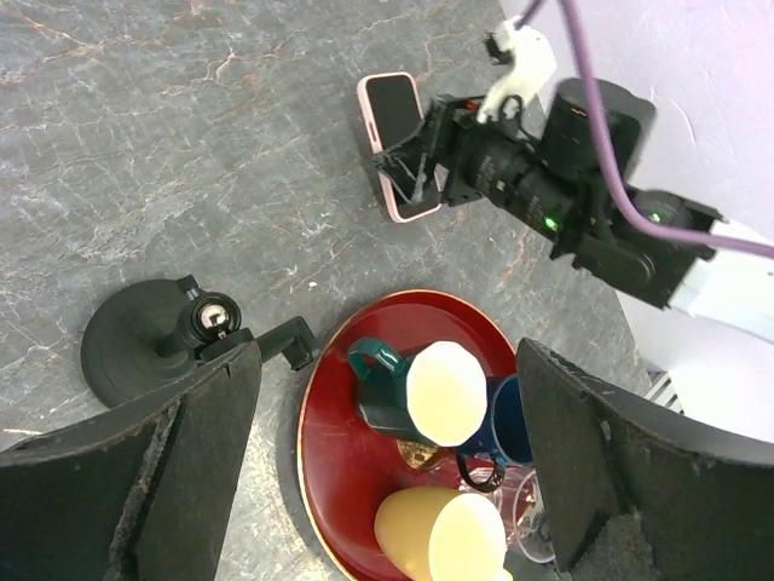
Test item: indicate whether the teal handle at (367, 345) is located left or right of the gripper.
left
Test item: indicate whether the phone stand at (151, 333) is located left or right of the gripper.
left
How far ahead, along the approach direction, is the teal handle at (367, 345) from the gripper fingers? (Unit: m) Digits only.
0.126
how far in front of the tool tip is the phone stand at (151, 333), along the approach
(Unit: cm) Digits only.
12.6
